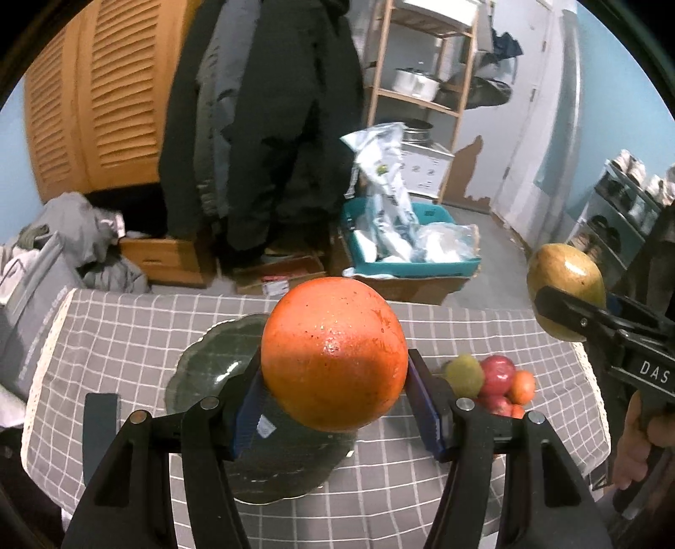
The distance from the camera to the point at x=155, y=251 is seventy-one centimetres.
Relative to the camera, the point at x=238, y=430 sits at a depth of seven centimetres.
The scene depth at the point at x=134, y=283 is seventy centimetres.
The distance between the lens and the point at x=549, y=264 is twelve centimetres.
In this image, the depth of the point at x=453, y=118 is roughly eighty-seven centimetres.
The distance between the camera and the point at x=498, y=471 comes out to twenty-five centimetres.
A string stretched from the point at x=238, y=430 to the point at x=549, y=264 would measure eighteen centimetres.
